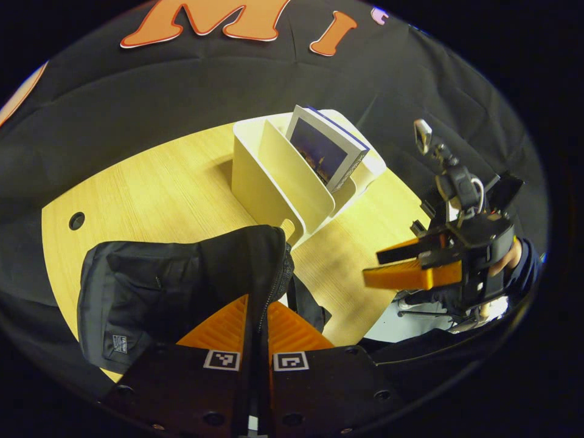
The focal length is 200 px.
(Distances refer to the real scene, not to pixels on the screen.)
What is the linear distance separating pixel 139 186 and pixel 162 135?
0.195 metres

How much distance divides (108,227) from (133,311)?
245mm

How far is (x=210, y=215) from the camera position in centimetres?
41.3

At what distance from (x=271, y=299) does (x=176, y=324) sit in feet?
0.827

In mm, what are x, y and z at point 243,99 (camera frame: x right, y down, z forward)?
(-134, -440, 503)

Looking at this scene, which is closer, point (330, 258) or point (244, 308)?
point (244, 308)

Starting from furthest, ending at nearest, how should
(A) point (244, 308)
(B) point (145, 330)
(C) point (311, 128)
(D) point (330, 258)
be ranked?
(D) point (330, 258) > (C) point (311, 128) > (B) point (145, 330) > (A) point (244, 308)

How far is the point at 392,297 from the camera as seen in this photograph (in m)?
0.459

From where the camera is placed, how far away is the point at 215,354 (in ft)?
0.193

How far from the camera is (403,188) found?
73.8 cm

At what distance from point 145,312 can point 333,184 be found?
446 mm

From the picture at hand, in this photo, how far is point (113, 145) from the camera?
31.3 cm

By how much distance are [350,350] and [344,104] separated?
1049 mm

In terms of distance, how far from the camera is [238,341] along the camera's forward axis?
7.7cm

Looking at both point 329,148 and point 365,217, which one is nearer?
point 329,148

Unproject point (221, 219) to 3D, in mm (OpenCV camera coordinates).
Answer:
(-159, 0, 417)

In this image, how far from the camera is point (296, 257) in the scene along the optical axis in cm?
42.8

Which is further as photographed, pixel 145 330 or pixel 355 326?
pixel 355 326

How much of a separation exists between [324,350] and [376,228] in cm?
55.3

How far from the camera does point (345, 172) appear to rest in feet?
1.124

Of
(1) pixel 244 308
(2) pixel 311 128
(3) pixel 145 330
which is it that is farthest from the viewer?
(2) pixel 311 128

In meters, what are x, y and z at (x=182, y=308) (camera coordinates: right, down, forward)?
(-0.178, 0.175, 0.258)

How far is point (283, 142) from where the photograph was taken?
0.356m
